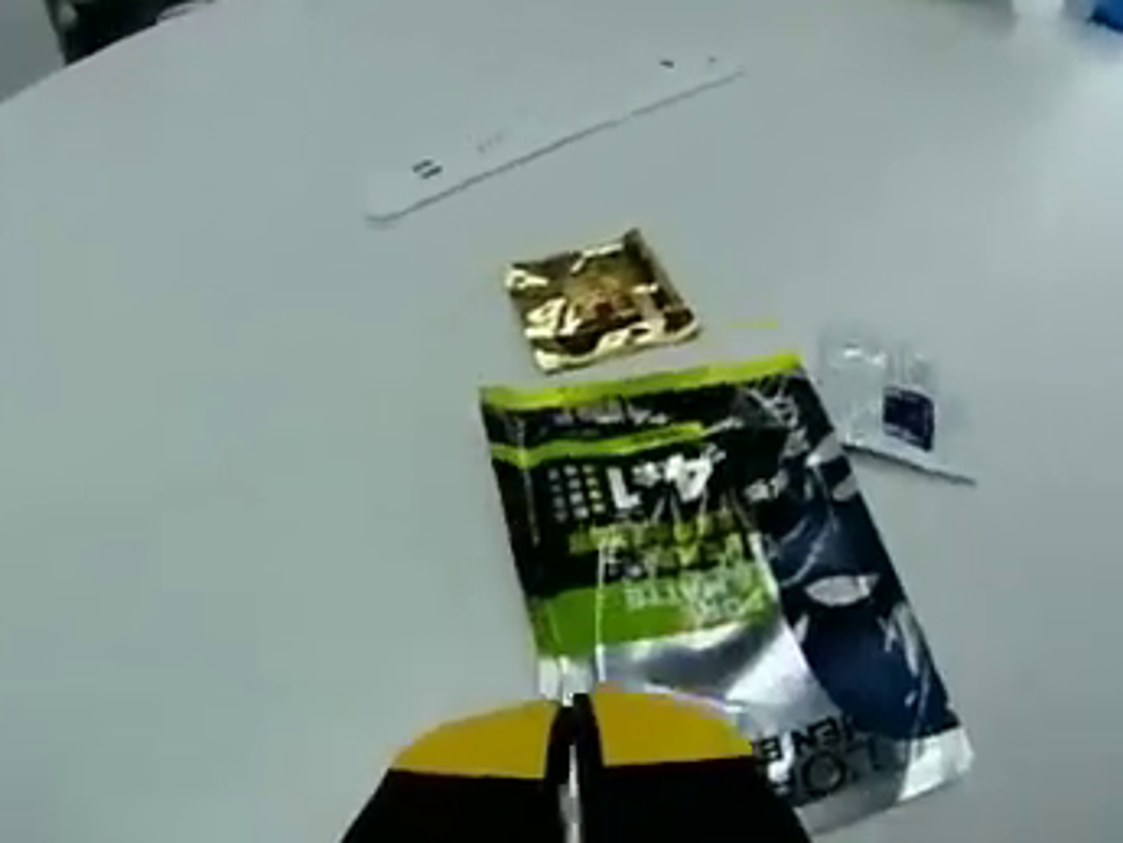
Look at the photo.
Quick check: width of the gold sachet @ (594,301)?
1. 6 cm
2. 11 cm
1
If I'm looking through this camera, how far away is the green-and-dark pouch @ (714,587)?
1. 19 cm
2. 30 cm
1
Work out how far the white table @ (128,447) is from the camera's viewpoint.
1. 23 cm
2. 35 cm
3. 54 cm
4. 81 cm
1
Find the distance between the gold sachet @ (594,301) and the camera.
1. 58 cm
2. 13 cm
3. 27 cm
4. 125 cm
3
